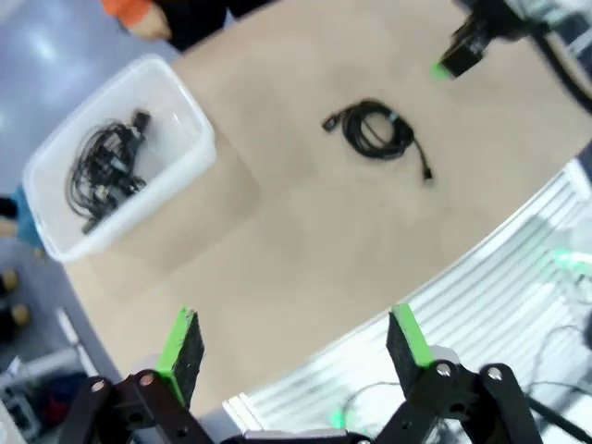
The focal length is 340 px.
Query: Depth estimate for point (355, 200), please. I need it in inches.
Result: It's 20.9 inches away.
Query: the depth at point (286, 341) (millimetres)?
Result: About 521 millimetres.
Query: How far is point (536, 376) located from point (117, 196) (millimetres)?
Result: Estimated: 985 millimetres.
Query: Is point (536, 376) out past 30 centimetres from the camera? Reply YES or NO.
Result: YES
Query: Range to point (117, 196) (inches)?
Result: Estimated at 18.6 inches.
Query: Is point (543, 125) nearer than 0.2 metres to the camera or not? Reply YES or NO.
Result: NO
